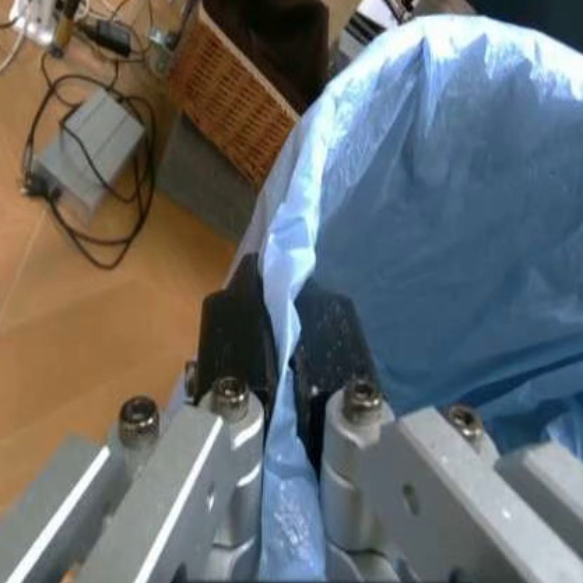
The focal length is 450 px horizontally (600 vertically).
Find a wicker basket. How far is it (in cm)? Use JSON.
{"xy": [218, 87], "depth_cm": 100.5}
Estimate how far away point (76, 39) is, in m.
1.182
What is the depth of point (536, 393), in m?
0.206
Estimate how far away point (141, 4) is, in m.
1.387
